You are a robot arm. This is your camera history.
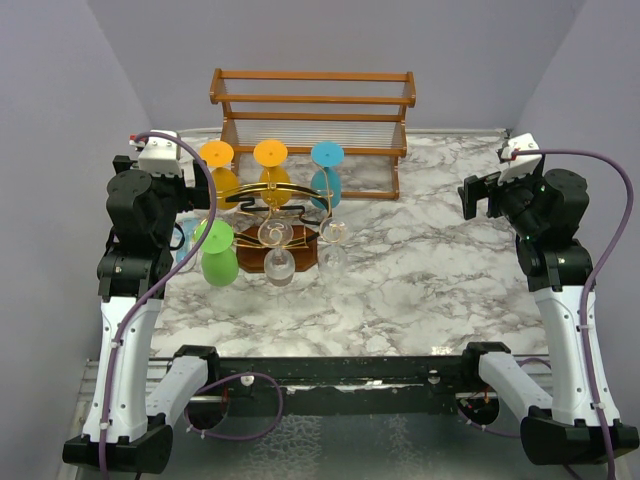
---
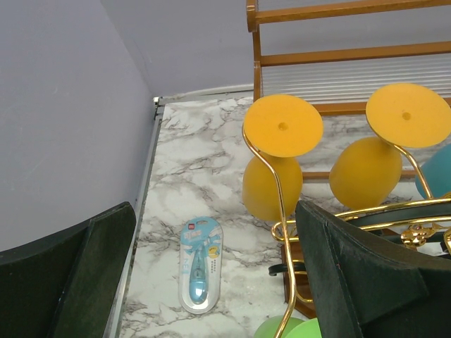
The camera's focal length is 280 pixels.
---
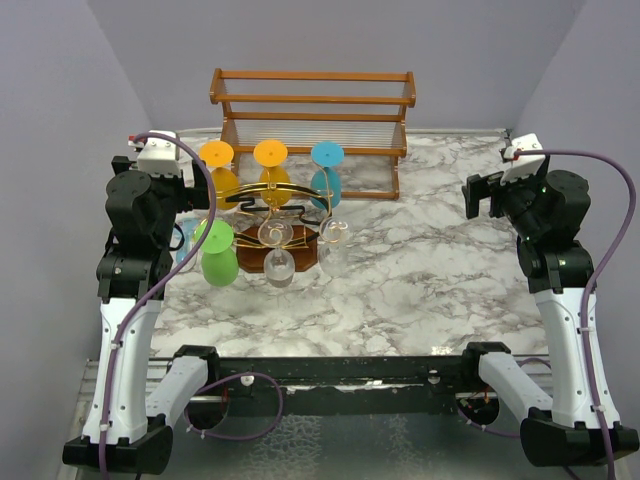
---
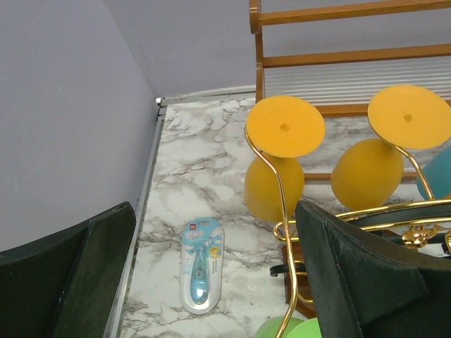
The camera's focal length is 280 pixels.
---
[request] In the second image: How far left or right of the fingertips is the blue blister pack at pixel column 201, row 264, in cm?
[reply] Left: 3.9 cm
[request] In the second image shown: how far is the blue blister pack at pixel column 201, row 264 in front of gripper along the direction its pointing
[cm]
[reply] 10.7 cm
